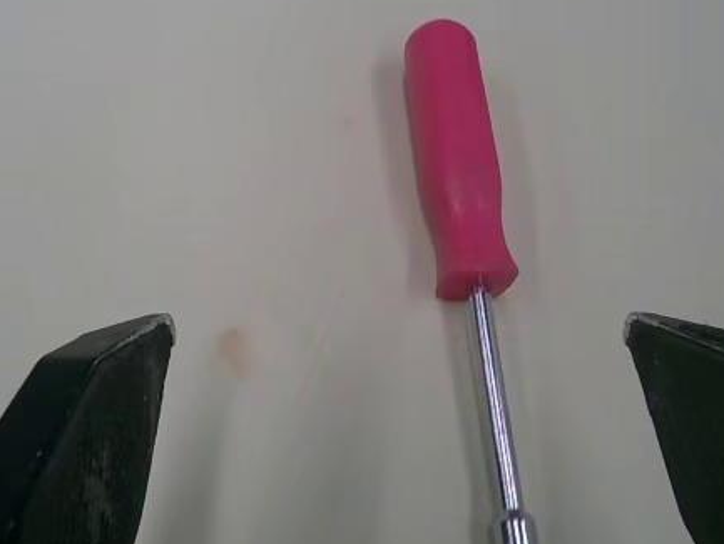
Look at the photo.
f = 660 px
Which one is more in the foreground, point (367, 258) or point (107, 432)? point (107, 432)
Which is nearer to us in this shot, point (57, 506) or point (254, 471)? point (57, 506)
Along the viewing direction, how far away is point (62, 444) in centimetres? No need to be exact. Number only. 6
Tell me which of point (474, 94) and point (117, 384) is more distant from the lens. point (474, 94)
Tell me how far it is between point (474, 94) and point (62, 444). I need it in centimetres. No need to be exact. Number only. 15
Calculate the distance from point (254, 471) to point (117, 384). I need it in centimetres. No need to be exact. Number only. 7
